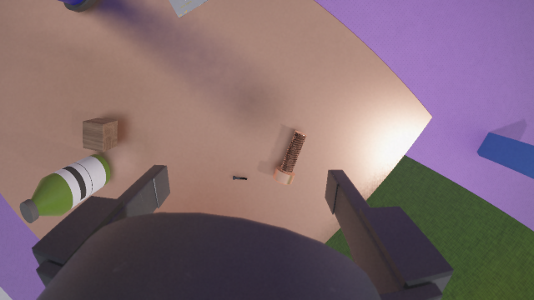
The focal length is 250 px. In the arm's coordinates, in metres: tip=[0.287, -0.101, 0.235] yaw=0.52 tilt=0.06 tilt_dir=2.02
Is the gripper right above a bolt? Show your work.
Bolt: pixel (289, 160)
Going straight down, the gripper lands at: (257, 124)
Gap right in the image ≈ 0.049 m
Gap up in the image ≈ -0.049 m
Image right, in the arm's axes = (cos(yaw), sin(yaw)) = (cos(0.52), sin(0.52)) = (0.868, 0.497)
Image up, in the arm's axes = (-sin(yaw), cos(yaw)) = (-0.497, 0.868)
Move = gap right × image right + gap up × image up = 0.049 × (0.868, 0.497) + (-0.049) × (-0.497, 0.868) = (0.067, -0.018) m
Goal = tip + move = (0.287, -0.101) + (0.067, -0.018) = (0.354, -0.119) m
Distance to move = √(0.067² + (-0.018)²) = 0.069 m
Lined up (within 0.02 m)? 0.069 ≥ 0.02, so no
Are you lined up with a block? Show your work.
Block: pixel (99, 134)
Going straight down, the gripper lands at: (257, 124)
Gap right in the image ≈ -0.246 m
Gap up in the image ≈ -0.010 m
Image right, in the arm's axes = (cos(yaw), sin(yaw)) = (cos(0.52), sin(0.52)) = (0.868, 0.497)
Image up, in the arm's axes = (-sin(yaw), cos(yaw)) = (-0.497, 0.868)
Move = gap right × image right + gap up × image up = -0.246 × (0.868, 0.497) + (-0.010) × (-0.497, 0.868) = (-0.209, -0.131) m
Goal = tip + move = (0.287, -0.101) + (-0.209, -0.131) = (0.078, -0.232) m
Distance to move = √((-0.209)² + (-0.131)²) = 0.247 m
Lined up (within 0.02 m)? 0.247 ≥ 0.02, so no
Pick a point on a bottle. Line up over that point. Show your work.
Bottle: pixel (66, 188)
Going straight down, the gripper lands at: (257, 124)
Gap right in the image ≈ -0.270 m
Gap up in the image ≈ -0.073 m
Image right, in the arm's axes = (cos(yaw), sin(yaw)) = (cos(0.52), sin(0.52)) = (0.868, 0.497)
Image up, in the arm's axes = (-sin(yaw), cos(yaw)) = (-0.497, 0.868)
Move = gap right × image right + gap up × image up = -0.270 × (0.868, 0.497) + (-0.073) × (-0.497, 0.868) = (-0.198, -0.198) m
Goal = tip + move = (0.287, -0.101) + (-0.198, -0.198) = (0.089, -0.299) m
Distance to move = √((-0.198)² + (-0.198)²) = 0.280 m
Lined up before the move (within 0.02 m)? 0.280 ≥ 0.02, so no
